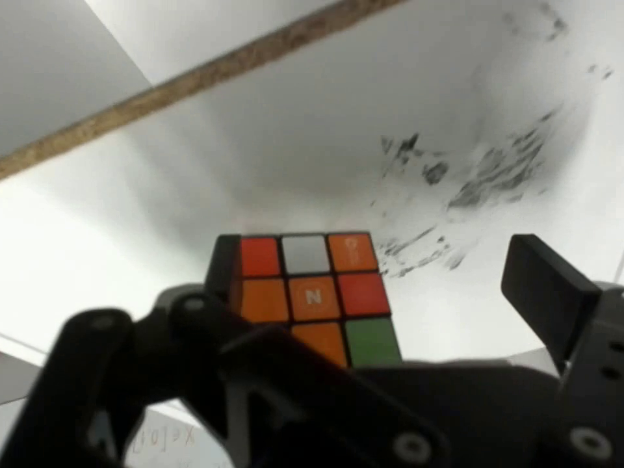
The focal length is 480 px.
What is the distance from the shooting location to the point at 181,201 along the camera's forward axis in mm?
154

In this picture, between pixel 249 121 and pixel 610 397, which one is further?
pixel 249 121

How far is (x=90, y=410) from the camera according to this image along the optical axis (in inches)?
3.07

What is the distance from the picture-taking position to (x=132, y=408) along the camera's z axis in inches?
4.13

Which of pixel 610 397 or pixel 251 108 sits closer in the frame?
pixel 610 397

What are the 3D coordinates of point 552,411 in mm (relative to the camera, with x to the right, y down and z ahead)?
(37, 27, 75)

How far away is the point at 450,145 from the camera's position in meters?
0.151

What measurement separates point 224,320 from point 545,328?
0.308 feet

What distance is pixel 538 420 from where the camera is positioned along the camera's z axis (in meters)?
0.077

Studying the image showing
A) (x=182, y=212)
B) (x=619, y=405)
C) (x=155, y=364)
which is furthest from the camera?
(x=182, y=212)

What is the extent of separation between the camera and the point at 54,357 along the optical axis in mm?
91

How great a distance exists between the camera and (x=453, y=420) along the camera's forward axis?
0.081m

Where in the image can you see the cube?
(327,296)

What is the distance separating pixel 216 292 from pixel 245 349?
0.036 metres

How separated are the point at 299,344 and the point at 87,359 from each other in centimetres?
4.1

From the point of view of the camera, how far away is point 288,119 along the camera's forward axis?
0.437 ft

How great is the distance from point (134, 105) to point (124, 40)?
369mm

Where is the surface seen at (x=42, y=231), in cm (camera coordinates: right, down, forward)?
(-8.9, -0.1, 15.5)
